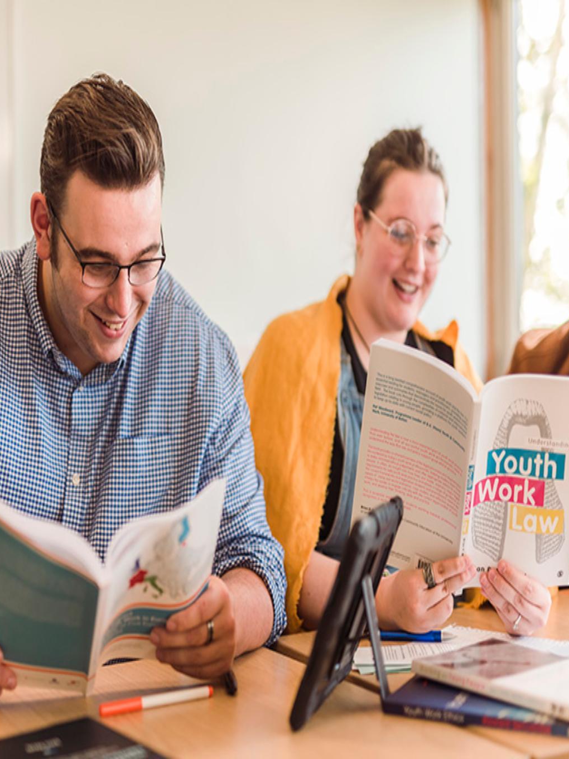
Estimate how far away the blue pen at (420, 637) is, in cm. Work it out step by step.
Edge pixels: (380, 636), (451, 636)
True span across the view ≈ 10.9 cm
Span in the image = 451 - 380 = 71 px
Focal length ≈ 960 px
Depth = focal length × true span / span in the image = 960 × 10.9 / 71 = 147.4 cm
